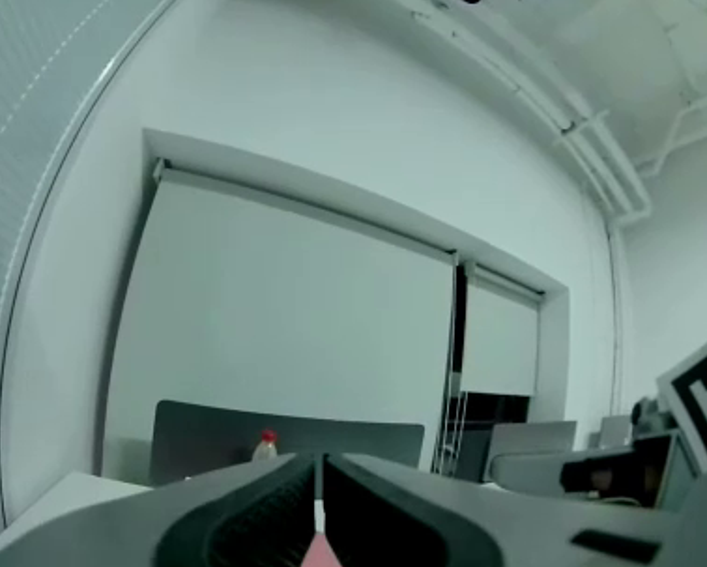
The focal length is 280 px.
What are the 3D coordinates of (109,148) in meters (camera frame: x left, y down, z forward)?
(0.595, -0.360, 0.521)

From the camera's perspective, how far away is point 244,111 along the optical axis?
0.835 m

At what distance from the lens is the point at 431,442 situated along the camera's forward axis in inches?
41.82

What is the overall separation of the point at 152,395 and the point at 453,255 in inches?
52.17

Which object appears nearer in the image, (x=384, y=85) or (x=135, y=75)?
(x=135, y=75)

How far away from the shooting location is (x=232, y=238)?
884 millimetres

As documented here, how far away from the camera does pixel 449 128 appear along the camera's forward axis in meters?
1.293

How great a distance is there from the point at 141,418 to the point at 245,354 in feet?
1.274

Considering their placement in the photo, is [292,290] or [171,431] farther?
[292,290]

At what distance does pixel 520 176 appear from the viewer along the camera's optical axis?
1.509 m

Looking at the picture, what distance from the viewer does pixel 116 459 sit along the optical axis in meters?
0.572

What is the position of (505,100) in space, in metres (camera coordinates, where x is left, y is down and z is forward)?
(-1.005, -1.185, 1.598)

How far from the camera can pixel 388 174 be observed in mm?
1034

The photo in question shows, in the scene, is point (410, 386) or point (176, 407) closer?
point (176, 407)

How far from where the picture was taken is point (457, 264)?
1.314 meters

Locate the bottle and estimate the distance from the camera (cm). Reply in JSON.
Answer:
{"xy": [264, 444], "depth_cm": 56.6}

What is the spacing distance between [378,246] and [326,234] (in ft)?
0.730

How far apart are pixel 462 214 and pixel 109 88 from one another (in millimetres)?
1256
